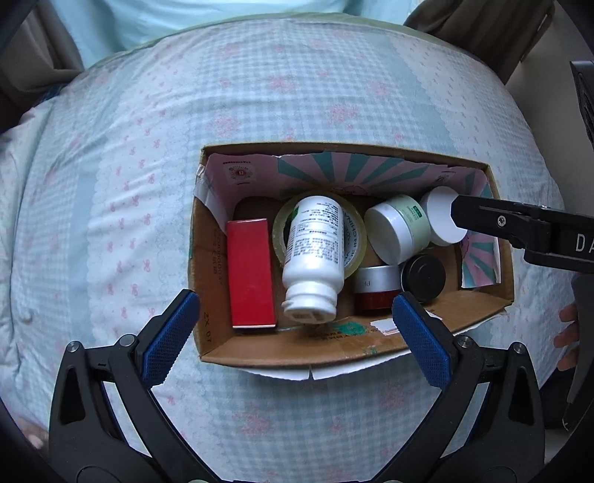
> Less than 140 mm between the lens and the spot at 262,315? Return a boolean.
False
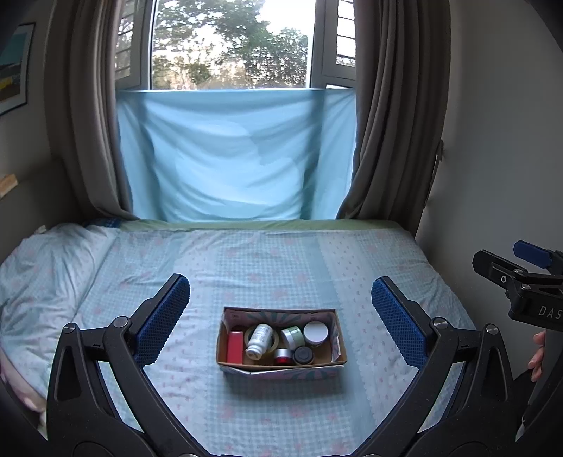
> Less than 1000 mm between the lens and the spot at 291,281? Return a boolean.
True
